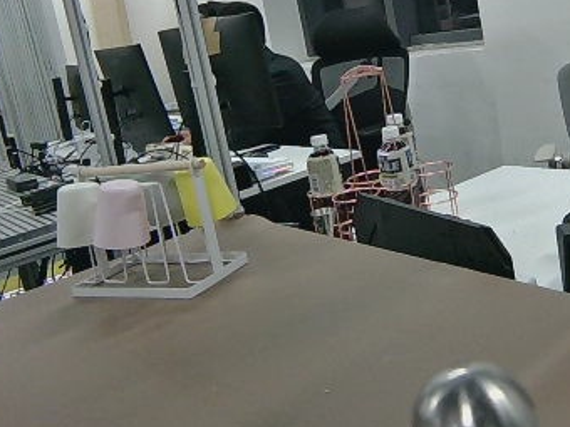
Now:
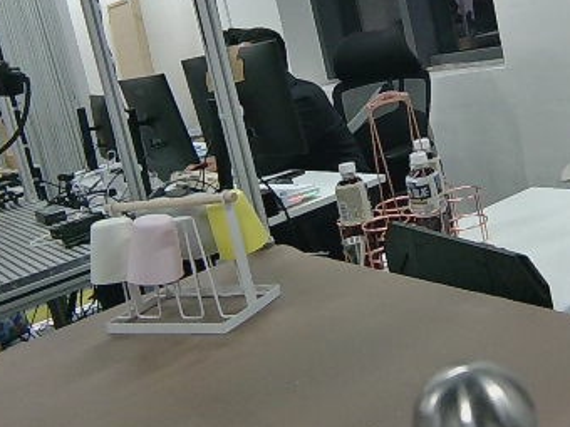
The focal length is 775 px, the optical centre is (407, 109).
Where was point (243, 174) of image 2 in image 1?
[215, 145]
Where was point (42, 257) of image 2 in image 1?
[12, 223]
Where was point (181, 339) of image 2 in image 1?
[146, 303]
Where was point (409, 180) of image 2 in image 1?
[381, 153]
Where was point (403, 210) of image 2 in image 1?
[373, 183]
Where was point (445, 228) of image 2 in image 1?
[414, 202]
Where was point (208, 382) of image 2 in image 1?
[171, 344]
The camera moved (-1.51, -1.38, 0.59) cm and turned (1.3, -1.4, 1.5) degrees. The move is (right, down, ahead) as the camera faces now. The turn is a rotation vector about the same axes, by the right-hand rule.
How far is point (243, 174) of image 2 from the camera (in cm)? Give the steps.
Match in image 1: (215, 145)
Lens distortion: small
Corrected for the turn = (215, 145) rotated by (-1.3, 1.4, -1.5) degrees = (236, 167)
Shift in x = 236 − 243 = -7 px, too small to triangulate
Estimated depth ≈ 136.6 cm
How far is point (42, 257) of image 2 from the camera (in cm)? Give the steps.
Match in image 1: (12, 223)
Lens distortion: small
Corrected for the turn = (12, 223) rotated by (-1.3, 1.4, -1.5) degrees = (37, 250)
Shift in y = 250 − 257 = -7 px, too small to triangulate
Estimated depth ≈ 187.3 cm
